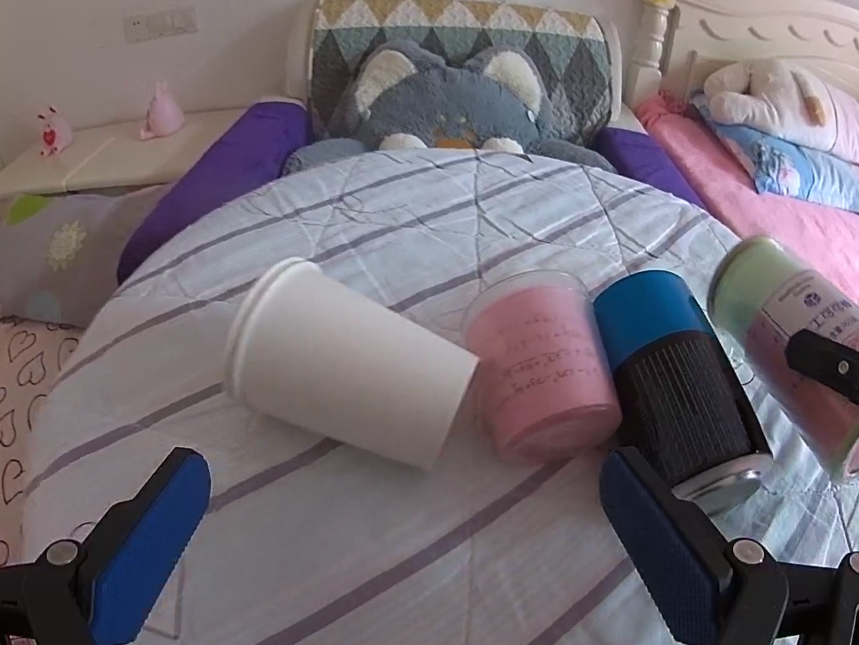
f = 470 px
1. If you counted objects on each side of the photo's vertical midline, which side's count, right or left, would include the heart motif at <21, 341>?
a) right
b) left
b
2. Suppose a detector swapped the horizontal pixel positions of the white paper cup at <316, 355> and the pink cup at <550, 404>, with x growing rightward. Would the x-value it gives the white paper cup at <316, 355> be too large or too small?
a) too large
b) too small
a
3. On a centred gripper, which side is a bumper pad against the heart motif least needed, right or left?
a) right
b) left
a
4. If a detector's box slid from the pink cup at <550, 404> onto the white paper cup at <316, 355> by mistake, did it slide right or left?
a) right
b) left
b
